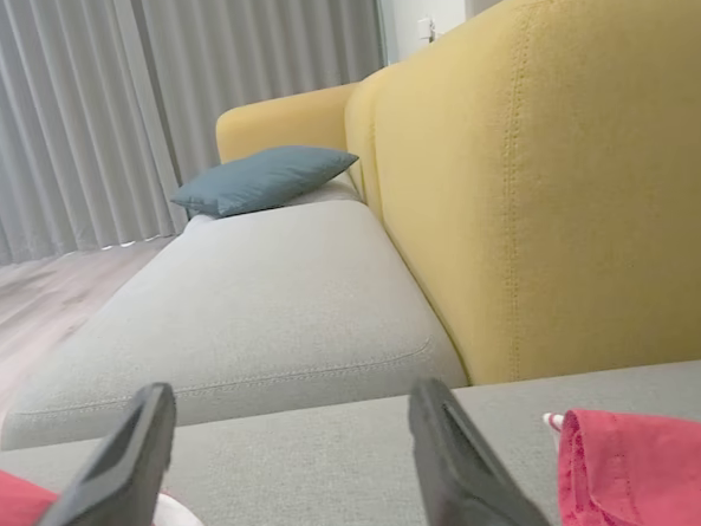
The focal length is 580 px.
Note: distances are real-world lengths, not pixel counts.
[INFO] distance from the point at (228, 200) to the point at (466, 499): 1.663 m
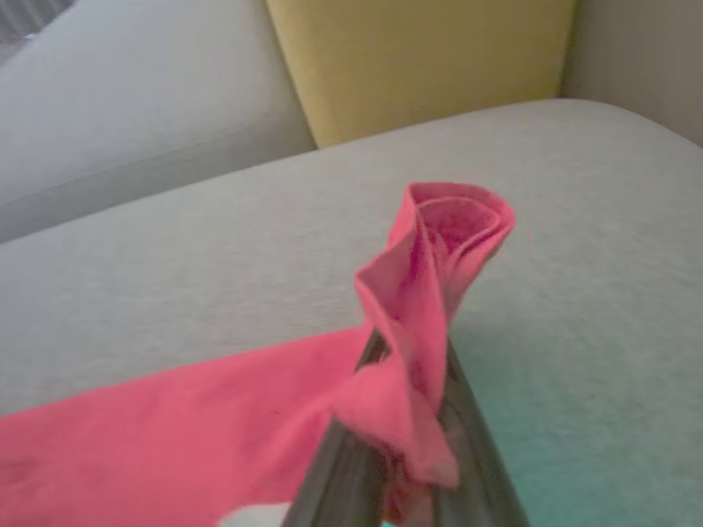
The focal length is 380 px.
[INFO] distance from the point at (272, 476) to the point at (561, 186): 0.233 m
